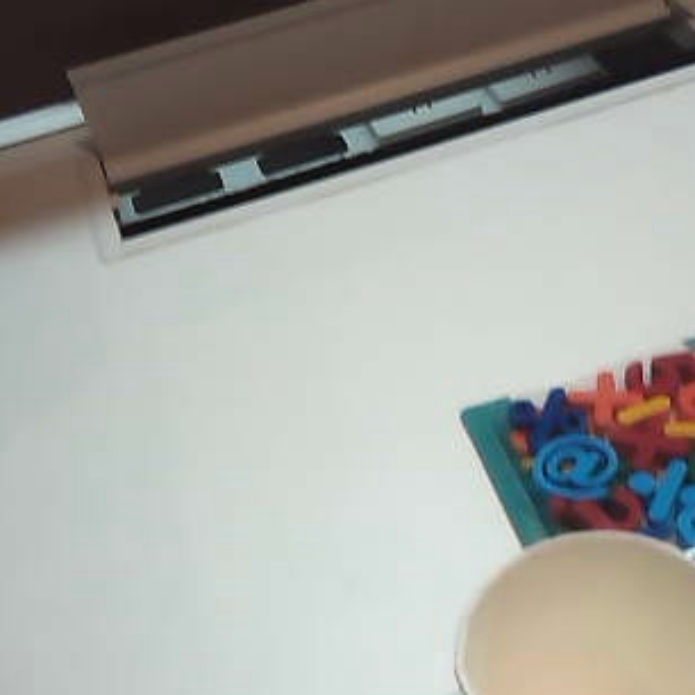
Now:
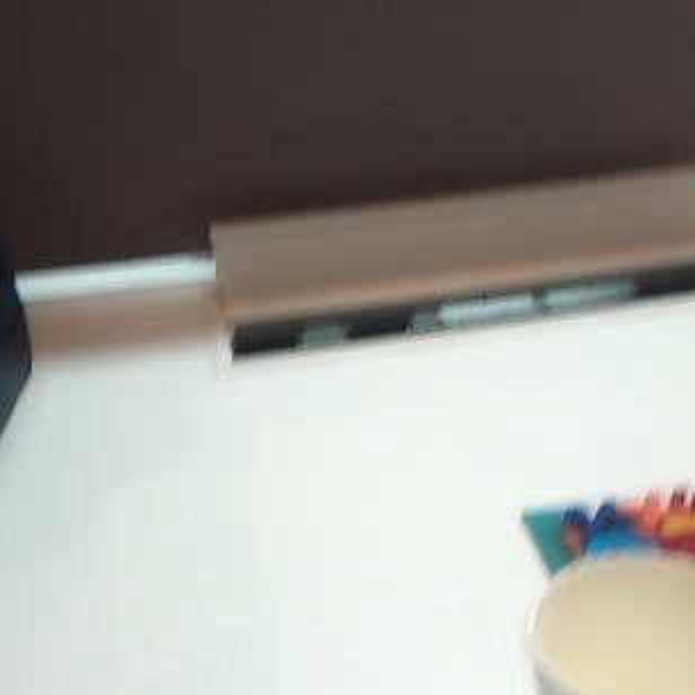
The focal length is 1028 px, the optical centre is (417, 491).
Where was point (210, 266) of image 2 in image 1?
[77, 112]
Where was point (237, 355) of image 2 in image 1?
[125, 229]
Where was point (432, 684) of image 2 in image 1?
[378, 646]
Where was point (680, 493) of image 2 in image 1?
[635, 371]
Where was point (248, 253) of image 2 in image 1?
[119, 93]
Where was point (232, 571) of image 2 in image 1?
[149, 524]
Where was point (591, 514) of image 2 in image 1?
[540, 403]
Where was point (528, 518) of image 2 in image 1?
[469, 416]
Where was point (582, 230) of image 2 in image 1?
[508, 5]
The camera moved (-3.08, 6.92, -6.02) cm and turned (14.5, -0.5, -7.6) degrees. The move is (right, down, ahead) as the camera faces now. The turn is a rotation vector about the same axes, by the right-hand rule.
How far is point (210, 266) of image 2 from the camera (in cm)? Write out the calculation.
Match in image 1: (77, 112)
Lens distortion: small
Corrected for the turn = (77, 112) rotated by (-14.5, 0.5, 7.6) degrees = (141, 350)
Parallax in y = 350 - 266 = 84 px
Pixels from centre = 350 - 491 = -141 px
Depth = (focal length × move down - pixels from centre × move ahead) / parallax = (1028 × 6.92 - (-141) × (-6.02)) / 84 = (7113.76 - 848.82) / 84 = 6264.94 / 84 = 74.6 cm
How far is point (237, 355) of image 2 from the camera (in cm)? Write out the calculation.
Match in image 1: (125, 229)
Lens distortion: small
Corrected for the turn = (125, 229) rotated by (-14.5, 0.5, 7.6) degrees = (164, 460)
Parallax in y = 460 - 355 = 105 px
Pixels from centre = 460 - 491 = -31 px
Depth = (focal length × move down - pixels from centre × move ahead) / parallax = (1028 × 6.92 - (-31) × (-6.02)) / 105 = (7113.76 - 186.62) / 105 = 6927.14 / 105 = 66.0 cm
